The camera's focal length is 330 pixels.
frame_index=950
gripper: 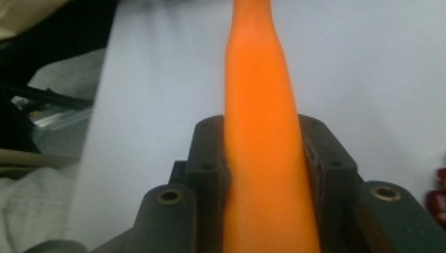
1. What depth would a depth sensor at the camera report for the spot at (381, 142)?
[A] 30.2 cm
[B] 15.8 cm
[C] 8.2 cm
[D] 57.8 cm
B
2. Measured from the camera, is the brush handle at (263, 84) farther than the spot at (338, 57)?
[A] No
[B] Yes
A
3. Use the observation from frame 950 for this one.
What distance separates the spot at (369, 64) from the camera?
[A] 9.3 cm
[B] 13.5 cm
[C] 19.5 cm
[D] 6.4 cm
C
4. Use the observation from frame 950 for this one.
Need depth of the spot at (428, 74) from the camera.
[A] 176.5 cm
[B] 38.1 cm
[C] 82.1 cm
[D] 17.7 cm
D
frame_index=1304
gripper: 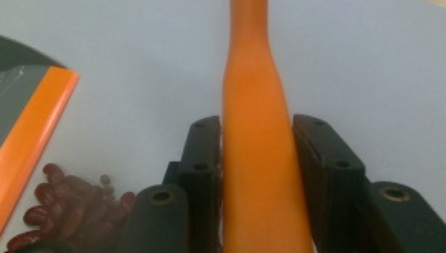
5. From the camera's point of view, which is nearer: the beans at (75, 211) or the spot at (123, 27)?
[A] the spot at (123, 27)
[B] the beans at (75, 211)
B
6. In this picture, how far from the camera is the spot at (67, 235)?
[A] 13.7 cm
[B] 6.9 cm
A
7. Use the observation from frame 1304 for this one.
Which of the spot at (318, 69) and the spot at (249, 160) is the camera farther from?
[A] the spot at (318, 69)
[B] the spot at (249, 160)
A
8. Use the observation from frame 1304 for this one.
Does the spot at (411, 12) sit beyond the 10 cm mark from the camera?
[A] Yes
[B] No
A
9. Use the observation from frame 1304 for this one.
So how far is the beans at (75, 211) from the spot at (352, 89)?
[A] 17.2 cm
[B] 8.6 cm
A
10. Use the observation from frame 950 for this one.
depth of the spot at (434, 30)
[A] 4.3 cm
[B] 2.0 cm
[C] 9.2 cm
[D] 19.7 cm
D
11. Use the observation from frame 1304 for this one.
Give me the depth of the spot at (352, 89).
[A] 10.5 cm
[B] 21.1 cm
B
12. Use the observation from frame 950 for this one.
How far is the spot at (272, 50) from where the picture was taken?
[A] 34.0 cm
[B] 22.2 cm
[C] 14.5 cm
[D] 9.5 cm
D
